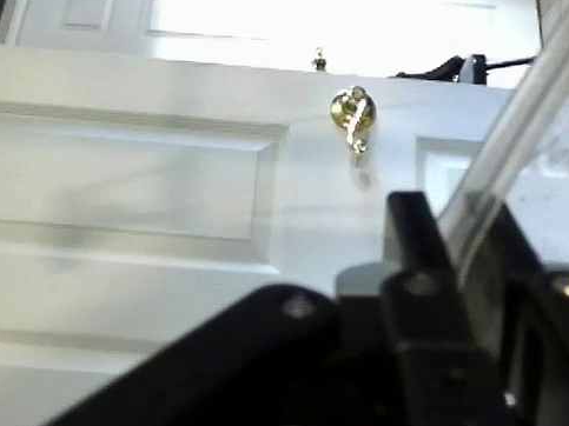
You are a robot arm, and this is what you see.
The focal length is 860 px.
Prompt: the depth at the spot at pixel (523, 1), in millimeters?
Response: 3718 mm.

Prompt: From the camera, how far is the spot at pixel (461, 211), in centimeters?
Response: 16.3 cm.

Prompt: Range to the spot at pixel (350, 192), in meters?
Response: 1.230 m.

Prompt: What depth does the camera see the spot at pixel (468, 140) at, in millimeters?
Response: 1279 mm.

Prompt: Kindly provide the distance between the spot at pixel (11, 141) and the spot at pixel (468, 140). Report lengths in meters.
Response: 0.656 m.

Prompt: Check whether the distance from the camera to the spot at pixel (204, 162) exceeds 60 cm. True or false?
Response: True.

